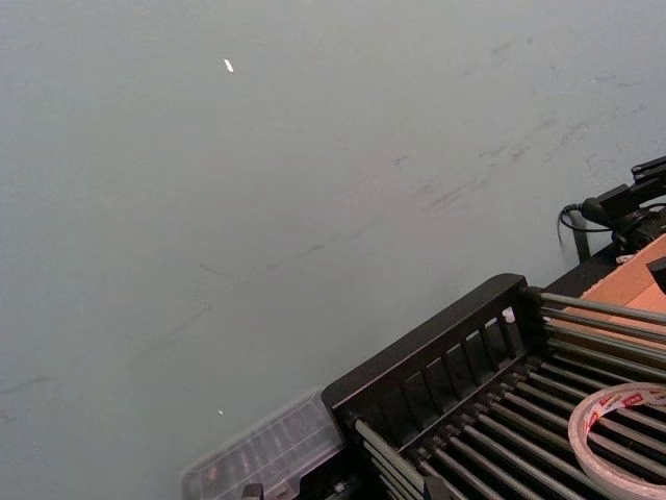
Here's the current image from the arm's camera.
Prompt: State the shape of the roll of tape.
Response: A round ring

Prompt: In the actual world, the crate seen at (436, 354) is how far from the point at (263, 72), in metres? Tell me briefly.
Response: ~0.323 metres

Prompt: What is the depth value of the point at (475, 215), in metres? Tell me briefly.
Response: Roughly 0.557 metres from the viewpoint.

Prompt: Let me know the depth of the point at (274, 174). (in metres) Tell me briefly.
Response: The camera is 0.434 metres from the point at (274, 174).

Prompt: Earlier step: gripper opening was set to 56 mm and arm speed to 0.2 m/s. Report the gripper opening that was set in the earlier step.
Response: 56 mm

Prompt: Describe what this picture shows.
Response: A tilted view of a scuffed, plain grey surface beside a black rack with metal rods holding a roll of tape, with a clear plastic case next to it and a black device with a cable at the right.

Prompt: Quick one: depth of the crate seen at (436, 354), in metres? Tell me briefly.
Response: Around 0.411 metres.

